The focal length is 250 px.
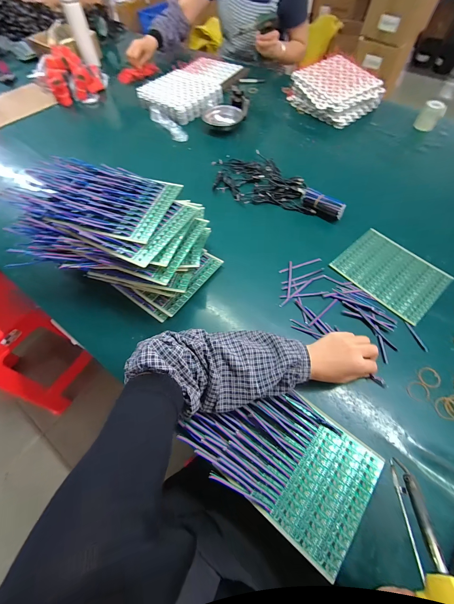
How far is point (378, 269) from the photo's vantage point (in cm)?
56.1

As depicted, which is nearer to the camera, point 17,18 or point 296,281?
point 296,281

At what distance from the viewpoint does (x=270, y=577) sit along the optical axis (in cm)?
37.2

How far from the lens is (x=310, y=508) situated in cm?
34.7

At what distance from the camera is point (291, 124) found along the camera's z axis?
936 millimetres

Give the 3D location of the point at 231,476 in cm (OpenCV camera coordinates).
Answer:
(0.7, 24.7, 35.9)

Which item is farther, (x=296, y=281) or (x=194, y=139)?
(x=194, y=139)

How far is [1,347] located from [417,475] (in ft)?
3.450

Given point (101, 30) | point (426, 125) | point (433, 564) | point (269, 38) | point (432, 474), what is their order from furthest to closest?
1. point (101, 30)
2. point (269, 38)
3. point (426, 125)
4. point (432, 474)
5. point (433, 564)

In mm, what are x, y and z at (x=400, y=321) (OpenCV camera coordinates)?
(333, 38, 490)

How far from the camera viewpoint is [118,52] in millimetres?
1411

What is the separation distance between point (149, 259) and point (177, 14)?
142.3cm

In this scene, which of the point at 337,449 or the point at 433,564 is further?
the point at 337,449

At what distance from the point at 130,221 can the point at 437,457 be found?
2.015 ft

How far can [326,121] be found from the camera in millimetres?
905

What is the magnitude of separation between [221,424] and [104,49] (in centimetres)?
200.2

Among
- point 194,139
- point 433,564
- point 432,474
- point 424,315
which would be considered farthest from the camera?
point 194,139

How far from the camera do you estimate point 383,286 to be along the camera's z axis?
53.5 cm

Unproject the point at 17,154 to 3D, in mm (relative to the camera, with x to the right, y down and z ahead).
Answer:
(-747, -526, 904)

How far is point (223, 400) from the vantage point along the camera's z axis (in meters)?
0.374

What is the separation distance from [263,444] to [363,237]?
1.703ft

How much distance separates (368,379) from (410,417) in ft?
0.259

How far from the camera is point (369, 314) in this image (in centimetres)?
49.3
